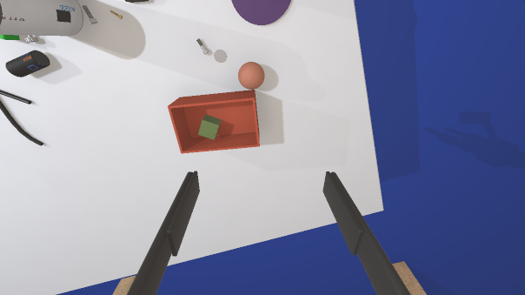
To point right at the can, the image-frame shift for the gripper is up.
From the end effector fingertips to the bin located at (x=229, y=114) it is 0.29 m.
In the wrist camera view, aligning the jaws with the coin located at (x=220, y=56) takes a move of 0.06 m left and 0.04 m up.
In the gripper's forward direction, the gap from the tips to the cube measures 0.25 m.
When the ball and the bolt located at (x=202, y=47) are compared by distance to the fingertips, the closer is the ball.
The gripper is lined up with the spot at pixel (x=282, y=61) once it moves 0.04 m right and 0.03 m up.
